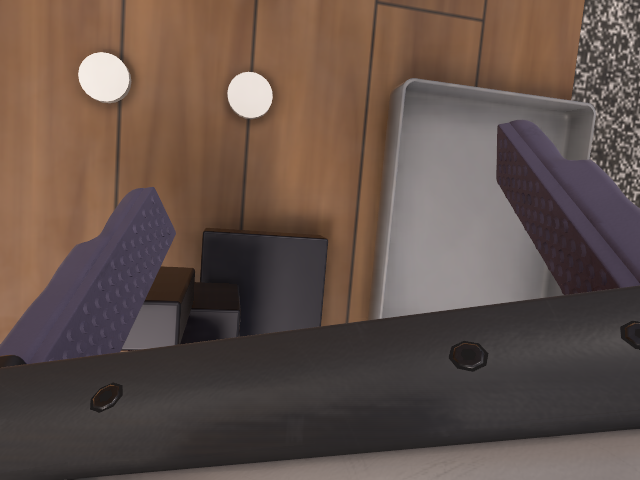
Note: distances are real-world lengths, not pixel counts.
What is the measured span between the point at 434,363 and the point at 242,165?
34.3 centimetres

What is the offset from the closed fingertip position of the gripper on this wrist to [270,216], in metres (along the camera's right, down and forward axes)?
(-0.043, -0.001, 0.241)

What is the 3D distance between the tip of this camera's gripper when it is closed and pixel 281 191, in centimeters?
24.3

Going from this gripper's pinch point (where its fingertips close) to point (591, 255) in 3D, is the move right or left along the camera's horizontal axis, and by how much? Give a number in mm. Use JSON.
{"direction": "right", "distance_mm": 51}

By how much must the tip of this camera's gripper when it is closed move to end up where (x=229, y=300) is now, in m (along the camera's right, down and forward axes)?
(-0.062, 0.059, 0.156)

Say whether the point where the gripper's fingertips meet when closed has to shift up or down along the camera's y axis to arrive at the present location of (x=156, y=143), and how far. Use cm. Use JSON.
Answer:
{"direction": "up", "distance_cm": 5.9}

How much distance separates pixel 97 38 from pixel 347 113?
0.669 feet

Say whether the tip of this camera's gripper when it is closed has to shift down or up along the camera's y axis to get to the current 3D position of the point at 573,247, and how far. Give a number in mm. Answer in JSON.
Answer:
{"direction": "down", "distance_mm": 20}

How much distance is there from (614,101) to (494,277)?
4.250 feet

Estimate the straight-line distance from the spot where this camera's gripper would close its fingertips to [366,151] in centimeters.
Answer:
26.0

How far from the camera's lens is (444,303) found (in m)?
0.429

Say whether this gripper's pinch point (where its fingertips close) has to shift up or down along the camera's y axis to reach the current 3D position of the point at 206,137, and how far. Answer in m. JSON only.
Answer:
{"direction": "up", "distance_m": 0.065}

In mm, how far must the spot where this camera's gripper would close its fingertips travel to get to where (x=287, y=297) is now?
232

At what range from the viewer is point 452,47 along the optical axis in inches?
15.96

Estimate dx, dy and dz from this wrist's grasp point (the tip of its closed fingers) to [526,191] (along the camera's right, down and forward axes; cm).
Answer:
(5.3, 0.6, -3.1)

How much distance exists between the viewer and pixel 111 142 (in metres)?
0.362

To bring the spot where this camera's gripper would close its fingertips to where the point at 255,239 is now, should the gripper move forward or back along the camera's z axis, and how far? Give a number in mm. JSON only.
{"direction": "forward", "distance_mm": 211}

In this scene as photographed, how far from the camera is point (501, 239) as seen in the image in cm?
43.2

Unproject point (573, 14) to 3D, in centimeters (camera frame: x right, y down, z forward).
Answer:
(23.4, -20.8, 42.4)

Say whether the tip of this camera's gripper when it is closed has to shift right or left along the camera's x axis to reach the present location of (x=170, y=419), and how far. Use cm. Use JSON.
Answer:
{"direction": "left", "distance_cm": 2.1}
